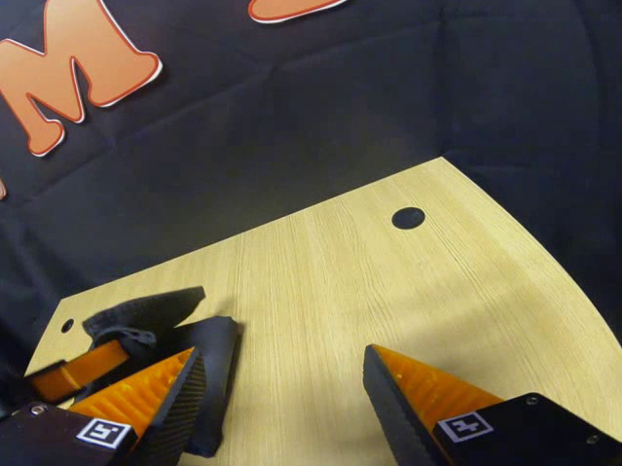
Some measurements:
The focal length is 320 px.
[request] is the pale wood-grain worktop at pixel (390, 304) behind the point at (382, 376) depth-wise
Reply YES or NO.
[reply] YES
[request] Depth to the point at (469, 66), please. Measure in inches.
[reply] about 17.2 in
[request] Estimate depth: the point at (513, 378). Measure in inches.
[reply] about 9.7 in
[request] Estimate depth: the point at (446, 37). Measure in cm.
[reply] about 40.1 cm
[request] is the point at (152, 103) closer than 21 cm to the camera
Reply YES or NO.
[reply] NO
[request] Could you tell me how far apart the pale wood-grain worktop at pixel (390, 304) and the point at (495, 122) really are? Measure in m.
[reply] about 0.452 m
